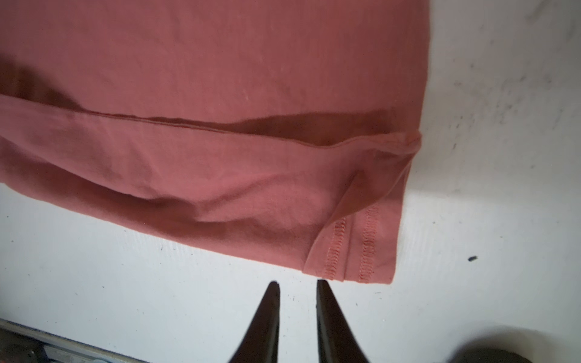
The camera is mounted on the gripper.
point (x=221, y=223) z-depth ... 6.3in.
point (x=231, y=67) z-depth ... 5.1in.
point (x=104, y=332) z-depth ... 9.5in.
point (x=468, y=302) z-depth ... 5.9in.
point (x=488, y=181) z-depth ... 5.0in.
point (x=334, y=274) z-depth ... 6.0in.
